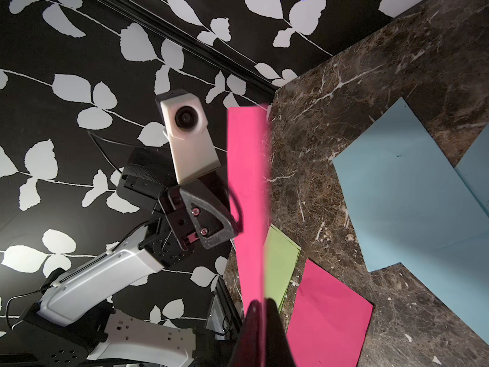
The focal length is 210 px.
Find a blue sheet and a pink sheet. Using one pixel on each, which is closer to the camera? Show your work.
Blue sheet: at (414, 209), depth ≈ 26.9 cm
Pink sheet: at (328, 324), depth ≈ 33.6 cm
Compare the depths: 26.9 < 33.6
Closer to the camera: blue sheet
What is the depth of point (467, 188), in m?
0.228
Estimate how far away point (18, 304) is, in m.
0.594
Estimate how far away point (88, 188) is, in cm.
62.7
